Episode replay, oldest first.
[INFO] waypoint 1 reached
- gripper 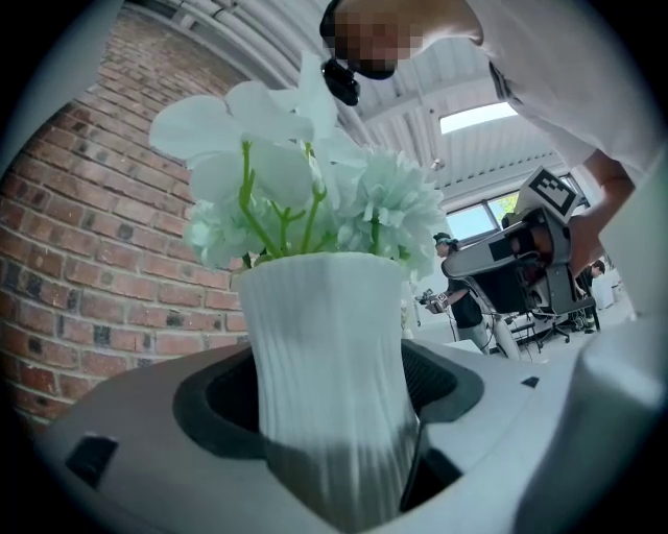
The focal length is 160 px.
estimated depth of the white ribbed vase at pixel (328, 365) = 2.3 inches
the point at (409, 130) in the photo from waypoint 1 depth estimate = 61.3 inches
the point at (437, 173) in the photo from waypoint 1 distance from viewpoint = 88.9 inches
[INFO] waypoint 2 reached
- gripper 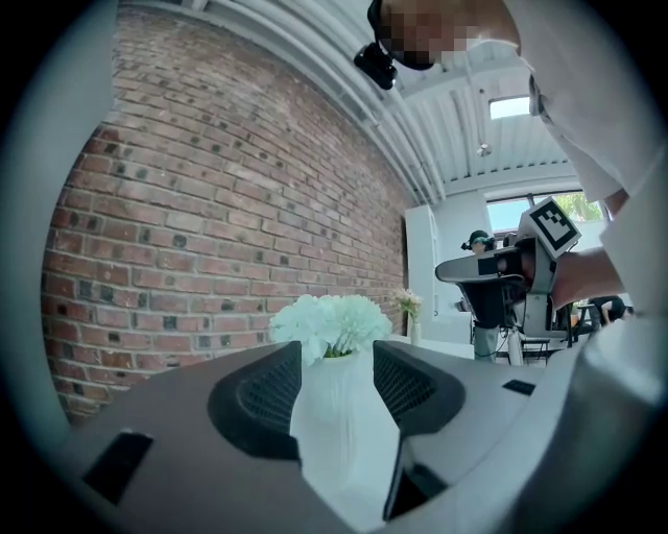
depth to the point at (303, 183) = 27.2 inches
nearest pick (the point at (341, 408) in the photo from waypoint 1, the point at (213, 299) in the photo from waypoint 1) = the point at (341, 408) in the photo from waypoint 1
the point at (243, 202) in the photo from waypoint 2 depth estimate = 19.3 inches
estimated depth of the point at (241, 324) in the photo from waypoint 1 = 16.0 inches
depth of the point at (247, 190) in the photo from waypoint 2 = 19.7 inches
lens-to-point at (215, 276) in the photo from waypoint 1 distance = 14.9 inches
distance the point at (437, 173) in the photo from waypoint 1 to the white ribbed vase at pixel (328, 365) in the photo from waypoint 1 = 129.9 inches
